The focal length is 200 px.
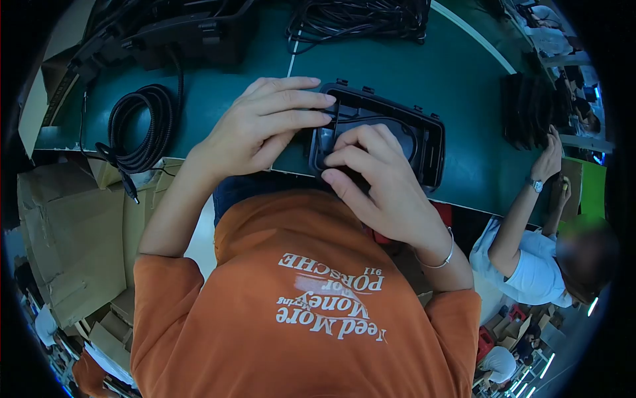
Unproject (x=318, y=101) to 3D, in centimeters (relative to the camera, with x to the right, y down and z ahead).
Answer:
(0.7, -9.2, 17.6)

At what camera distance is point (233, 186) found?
0.41 metres

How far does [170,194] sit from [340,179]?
0.685ft

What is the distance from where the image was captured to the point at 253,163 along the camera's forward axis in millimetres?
194

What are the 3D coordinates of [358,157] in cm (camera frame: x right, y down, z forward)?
(4.3, -3.8, 17.7)

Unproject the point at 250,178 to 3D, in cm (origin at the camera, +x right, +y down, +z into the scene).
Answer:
(-12.5, -4.3, 40.3)

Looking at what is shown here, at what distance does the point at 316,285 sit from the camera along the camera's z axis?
7.49 inches

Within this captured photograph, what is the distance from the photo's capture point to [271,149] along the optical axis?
0.20 meters

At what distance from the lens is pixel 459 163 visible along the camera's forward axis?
0.29 m

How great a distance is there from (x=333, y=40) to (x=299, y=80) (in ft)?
0.41

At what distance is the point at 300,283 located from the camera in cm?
18.9

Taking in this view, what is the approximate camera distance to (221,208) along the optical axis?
0.42 metres

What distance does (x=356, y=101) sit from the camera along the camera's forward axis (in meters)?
0.23

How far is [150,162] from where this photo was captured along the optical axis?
209 millimetres
